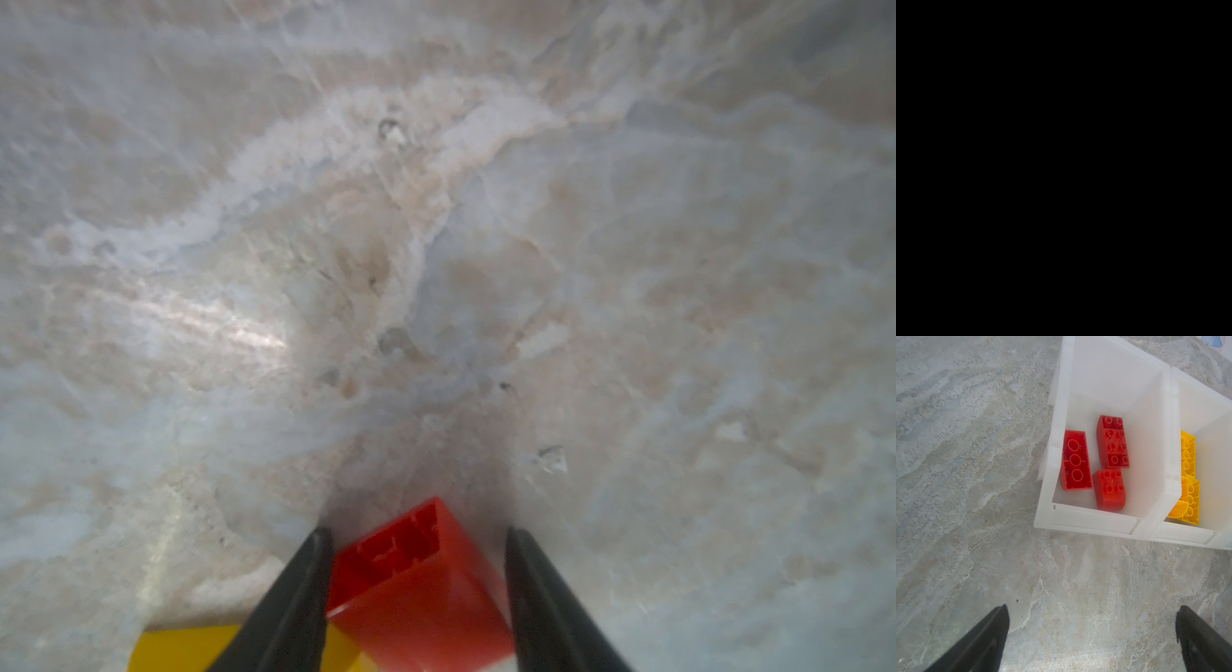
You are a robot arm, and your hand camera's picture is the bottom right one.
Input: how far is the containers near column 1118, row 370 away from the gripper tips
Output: Right now, the containers near column 1118, row 370 is 22.9 cm from the gripper tips.
